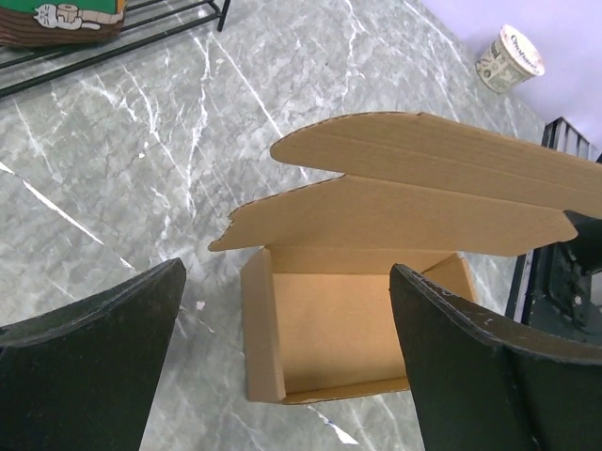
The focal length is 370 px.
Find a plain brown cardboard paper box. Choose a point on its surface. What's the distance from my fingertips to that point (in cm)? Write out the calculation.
Where the fingertips would meet: at (285, 271), depth ≈ 14.9 cm
Plain brown cardboard paper box: at (431, 187), depth ≈ 17.6 cm
Forward = object depth - fingertip depth = 17.6 - 14.9 = 2.7 cm
Right of the fingertips ≈ 6.9 cm
Down from the fingertips ≈ -3.7 cm
Distance = sqrt(forward^2 + right^2 + down^2) = sqrt(2.7^2 + 6.9^2 + (-3.7)^2) = 8.3 cm
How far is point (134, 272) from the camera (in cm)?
24.3
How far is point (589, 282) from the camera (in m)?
0.46
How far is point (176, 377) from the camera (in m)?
0.23
